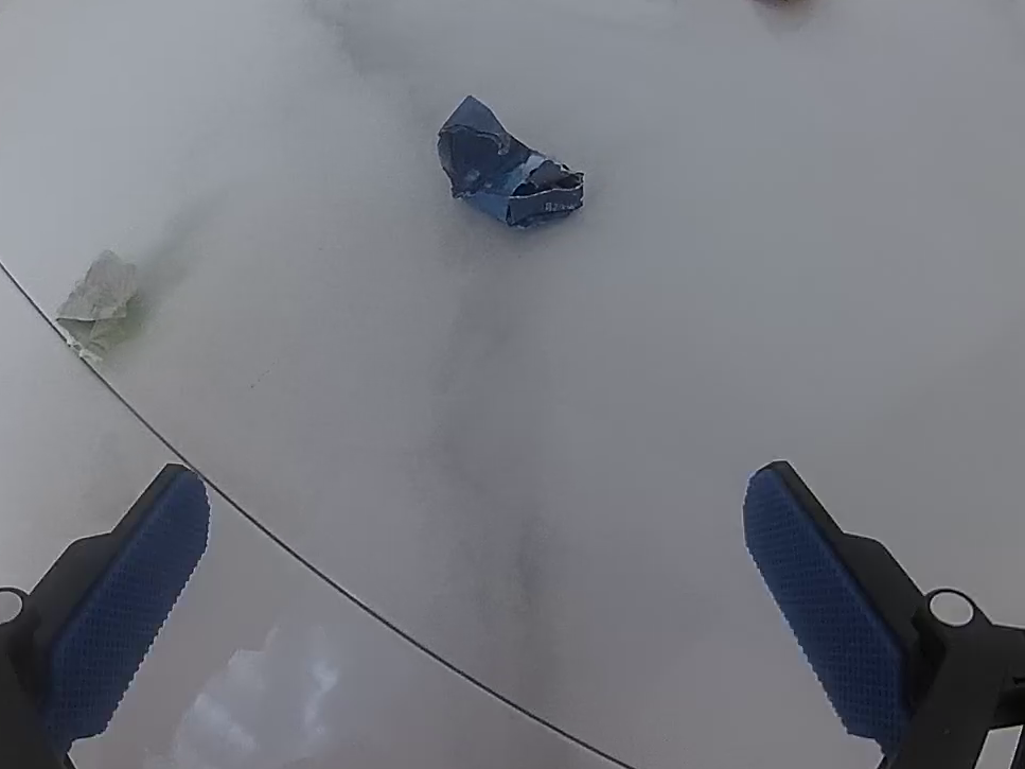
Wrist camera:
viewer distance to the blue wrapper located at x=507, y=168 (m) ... 0.263
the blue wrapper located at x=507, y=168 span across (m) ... 0.033
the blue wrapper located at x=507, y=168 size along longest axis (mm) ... 61
